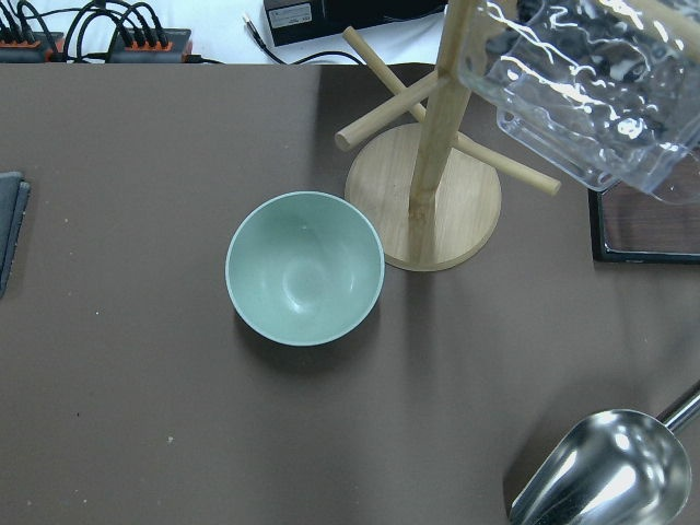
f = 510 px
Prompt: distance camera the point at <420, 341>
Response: 18.2 inches or so.

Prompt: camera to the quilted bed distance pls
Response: This photo doesn't show any quilted bed.

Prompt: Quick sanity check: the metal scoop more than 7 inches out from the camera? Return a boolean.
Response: True

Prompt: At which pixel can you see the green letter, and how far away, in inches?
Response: I'd need a view that shows the green letter, and this one doesn't.

